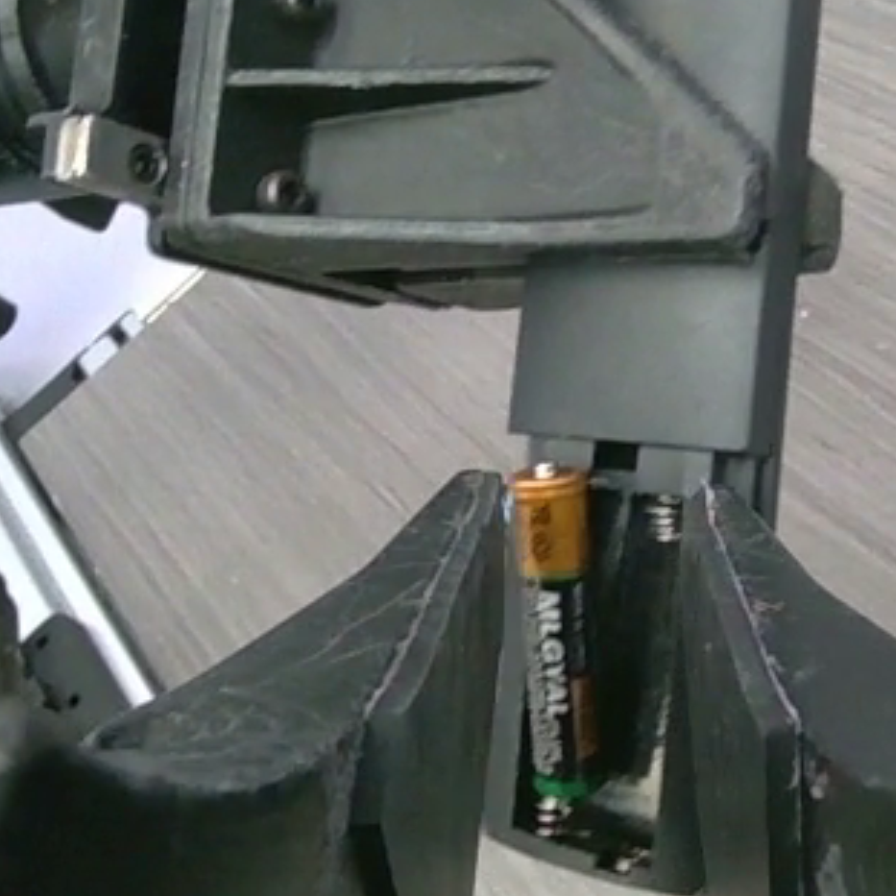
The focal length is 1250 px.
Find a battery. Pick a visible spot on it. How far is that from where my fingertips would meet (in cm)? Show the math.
Where the fingertips would meet: pixel (589, 514), depth ≈ 14.9 cm
Battery: pixel (551, 485), depth ≈ 16.0 cm
Ahead = object depth - fingertip depth = 16.0 - 14.9 = 1.1 cm
Right of the fingertips ≈ -0.5 cm
Down from the fingertips ≈ -0.2 cm
Straight-line distance = √(ahead² + right² + down²) = √(1.1² + (-0.5)² + (-0.2)²) = 1.2 cm
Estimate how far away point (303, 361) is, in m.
0.588
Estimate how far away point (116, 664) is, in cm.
51.6
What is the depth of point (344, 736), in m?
0.073
